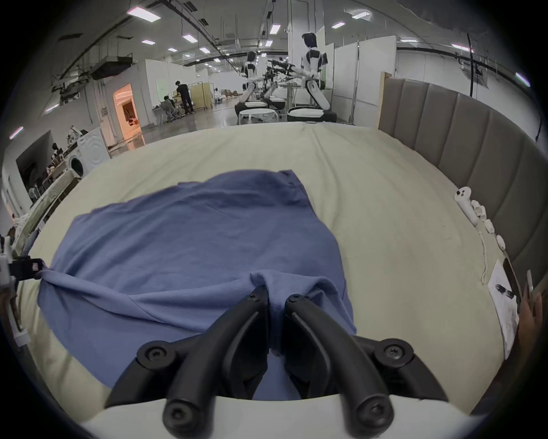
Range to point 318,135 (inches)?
Roughly 21.7 in.
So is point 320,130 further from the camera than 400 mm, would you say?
Yep.
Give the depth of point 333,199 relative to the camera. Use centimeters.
Roughly 25.7 cm.
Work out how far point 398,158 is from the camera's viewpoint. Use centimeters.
Roughly 41.9 cm.
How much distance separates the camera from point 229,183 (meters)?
Roughly 0.249 m.
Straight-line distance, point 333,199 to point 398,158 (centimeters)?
Roughly 40.1 cm.
